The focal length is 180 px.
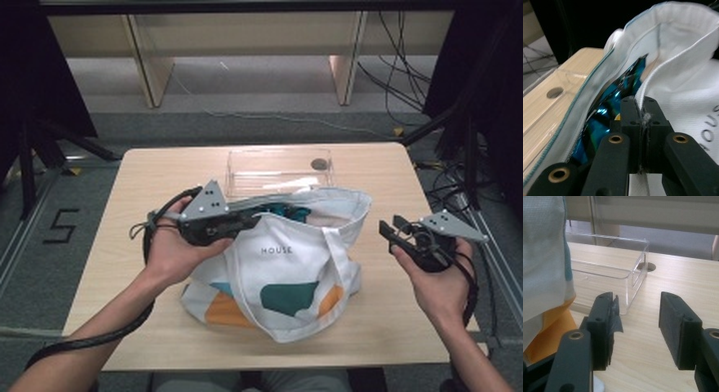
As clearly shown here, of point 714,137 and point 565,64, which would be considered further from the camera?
point 565,64

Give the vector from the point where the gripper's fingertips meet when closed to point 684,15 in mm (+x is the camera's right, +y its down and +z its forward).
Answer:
(66, -108, 102)

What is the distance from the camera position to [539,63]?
199.2 cm

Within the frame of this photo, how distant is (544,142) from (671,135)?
1.188ft

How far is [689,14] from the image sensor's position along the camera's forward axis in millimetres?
213

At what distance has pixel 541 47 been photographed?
201.9cm

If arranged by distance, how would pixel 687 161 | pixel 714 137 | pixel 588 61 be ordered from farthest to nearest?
pixel 588 61 → pixel 714 137 → pixel 687 161

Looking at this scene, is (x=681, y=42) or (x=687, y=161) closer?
(x=687, y=161)

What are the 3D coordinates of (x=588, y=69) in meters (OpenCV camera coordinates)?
(-0.105, -0.089, 0.567)

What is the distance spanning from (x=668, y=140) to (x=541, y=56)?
228.1 centimetres

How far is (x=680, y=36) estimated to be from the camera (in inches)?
8.83

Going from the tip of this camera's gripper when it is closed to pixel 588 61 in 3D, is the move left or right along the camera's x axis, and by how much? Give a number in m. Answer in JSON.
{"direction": "left", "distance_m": 0.120}

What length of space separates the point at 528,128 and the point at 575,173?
41.2 cm

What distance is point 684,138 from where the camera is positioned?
0.235 ft

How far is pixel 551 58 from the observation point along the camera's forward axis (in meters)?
2.040

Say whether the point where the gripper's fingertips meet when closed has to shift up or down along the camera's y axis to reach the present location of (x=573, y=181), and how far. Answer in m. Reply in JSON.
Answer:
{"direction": "down", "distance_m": 0.018}

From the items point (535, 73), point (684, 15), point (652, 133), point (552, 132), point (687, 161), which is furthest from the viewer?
point (535, 73)

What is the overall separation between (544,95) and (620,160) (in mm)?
491

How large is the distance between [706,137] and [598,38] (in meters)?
1.260

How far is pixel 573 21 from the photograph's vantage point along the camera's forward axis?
1280mm

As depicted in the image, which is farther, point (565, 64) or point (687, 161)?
point (565, 64)

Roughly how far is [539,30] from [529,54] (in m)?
0.486

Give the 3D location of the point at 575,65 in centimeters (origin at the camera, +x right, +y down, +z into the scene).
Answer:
(-15.3, -11.1, 60.1)

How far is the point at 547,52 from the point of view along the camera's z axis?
2.088m

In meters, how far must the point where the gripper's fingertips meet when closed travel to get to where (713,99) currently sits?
0.087

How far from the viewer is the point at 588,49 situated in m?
0.675

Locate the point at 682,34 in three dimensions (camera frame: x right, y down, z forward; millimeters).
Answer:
(78, -80, 223)
